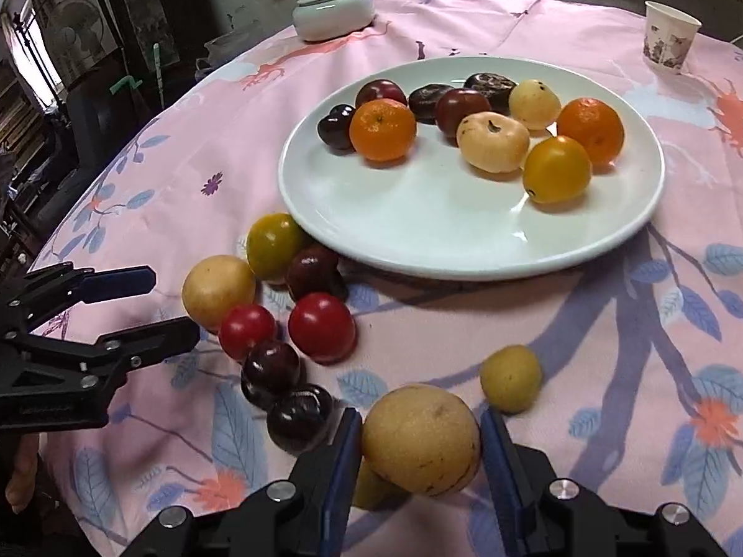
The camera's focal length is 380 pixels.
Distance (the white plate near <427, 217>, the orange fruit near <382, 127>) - 7 centimeters
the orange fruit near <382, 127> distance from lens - 22 centimeters
